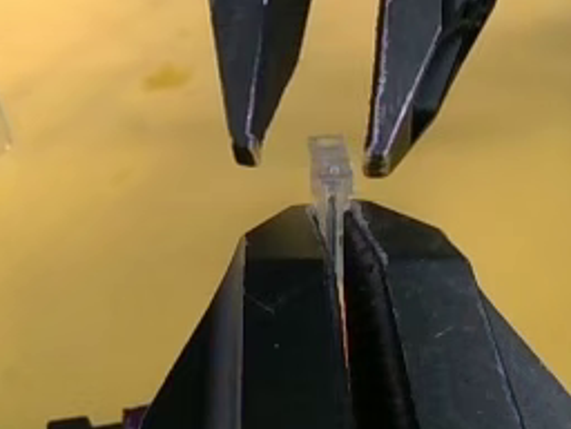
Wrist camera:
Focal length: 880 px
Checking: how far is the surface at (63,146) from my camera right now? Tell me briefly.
Roughly 30.9cm from the viewpoint.

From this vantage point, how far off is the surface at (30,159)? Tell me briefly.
30.6cm or so.

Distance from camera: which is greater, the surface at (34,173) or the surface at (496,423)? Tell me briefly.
The surface at (34,173) is further away.

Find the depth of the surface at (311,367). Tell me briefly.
Looks like 6.9cm.

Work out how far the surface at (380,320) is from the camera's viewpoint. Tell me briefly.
About 7.5cm from the camera.

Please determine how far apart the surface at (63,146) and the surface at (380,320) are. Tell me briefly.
About 25.3cm, straight-line.

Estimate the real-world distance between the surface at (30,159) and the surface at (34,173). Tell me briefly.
It's about 0.9cm.

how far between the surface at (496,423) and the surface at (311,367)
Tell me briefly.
It's about 1.4cm.

